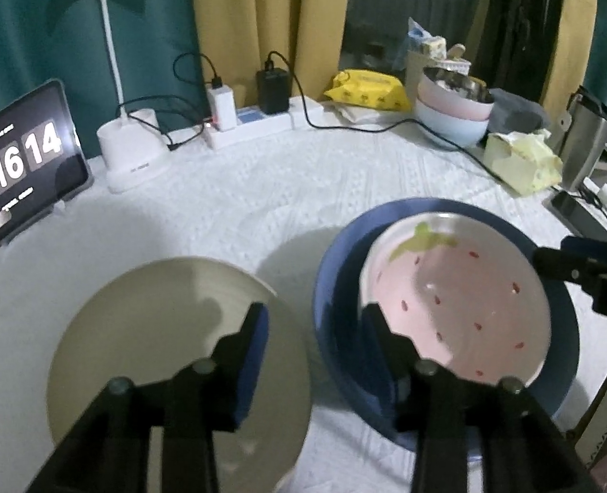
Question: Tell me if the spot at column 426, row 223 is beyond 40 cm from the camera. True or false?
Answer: false

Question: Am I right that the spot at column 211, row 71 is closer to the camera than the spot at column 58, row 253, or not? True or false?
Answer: false

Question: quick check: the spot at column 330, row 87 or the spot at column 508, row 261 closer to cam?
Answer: the spot at column 508, row 261

